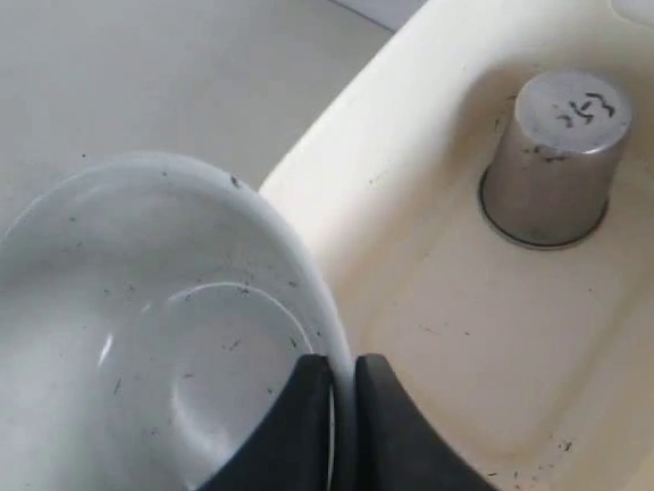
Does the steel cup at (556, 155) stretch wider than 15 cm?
No.
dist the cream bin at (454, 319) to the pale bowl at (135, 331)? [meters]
About 0.208 m, straight-line.
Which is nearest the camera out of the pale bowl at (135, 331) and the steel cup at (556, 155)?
It looks like the pale bowl is nearer.
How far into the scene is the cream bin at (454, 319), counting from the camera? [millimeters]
About 325 mm from the camera.
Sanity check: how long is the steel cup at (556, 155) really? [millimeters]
About 100 mm.
